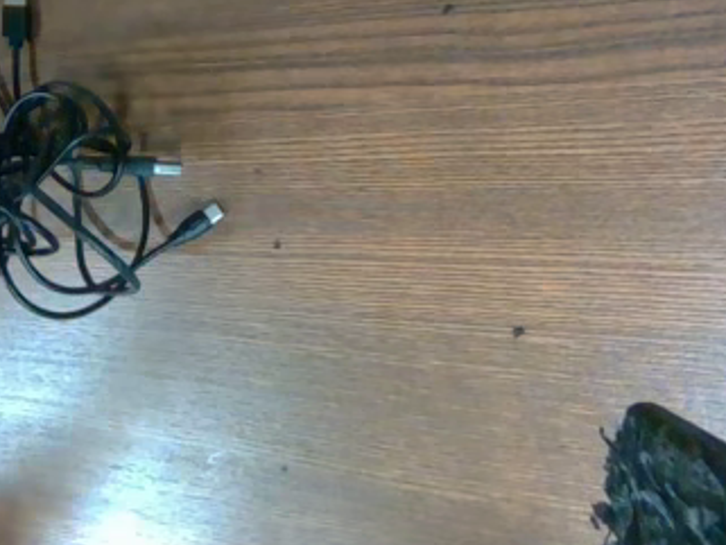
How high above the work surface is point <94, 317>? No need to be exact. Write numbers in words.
Zero centimetres.
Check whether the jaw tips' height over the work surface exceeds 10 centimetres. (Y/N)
Y.
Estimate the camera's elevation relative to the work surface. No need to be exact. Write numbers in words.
Thirty centimetres.
